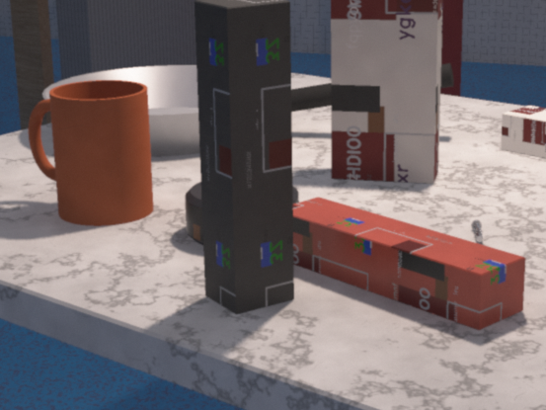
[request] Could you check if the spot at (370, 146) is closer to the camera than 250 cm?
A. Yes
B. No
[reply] A
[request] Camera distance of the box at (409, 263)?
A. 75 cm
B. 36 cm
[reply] A
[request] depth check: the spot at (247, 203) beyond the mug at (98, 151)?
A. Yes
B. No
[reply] B
